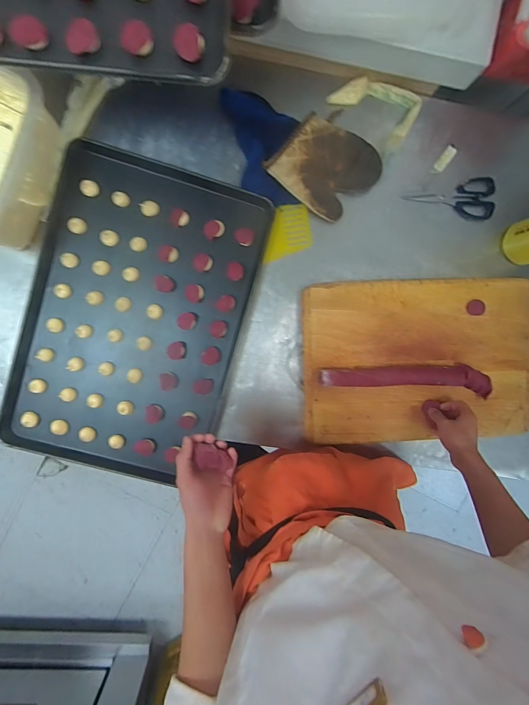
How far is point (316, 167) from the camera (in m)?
0.623
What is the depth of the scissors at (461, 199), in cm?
68.4
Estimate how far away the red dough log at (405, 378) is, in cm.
66.7
